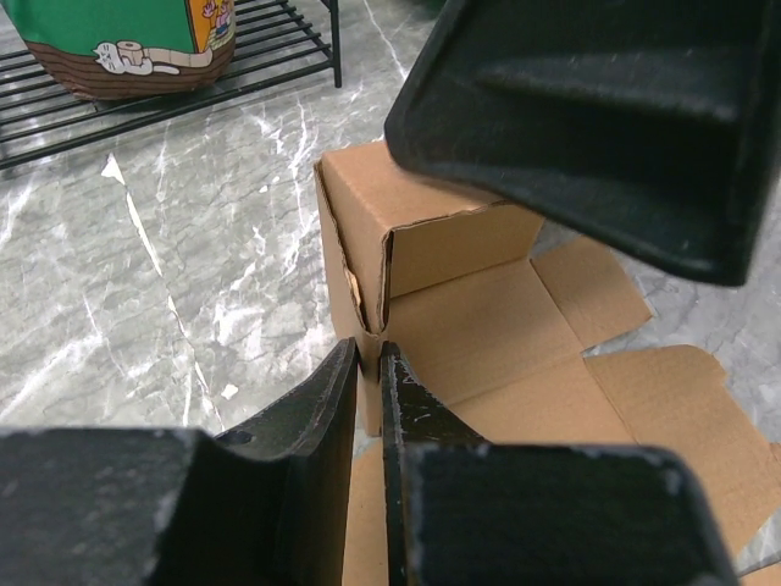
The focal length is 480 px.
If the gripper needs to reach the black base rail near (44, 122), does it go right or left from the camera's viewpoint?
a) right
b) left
b
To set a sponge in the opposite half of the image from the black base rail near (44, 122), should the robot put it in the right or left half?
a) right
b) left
a
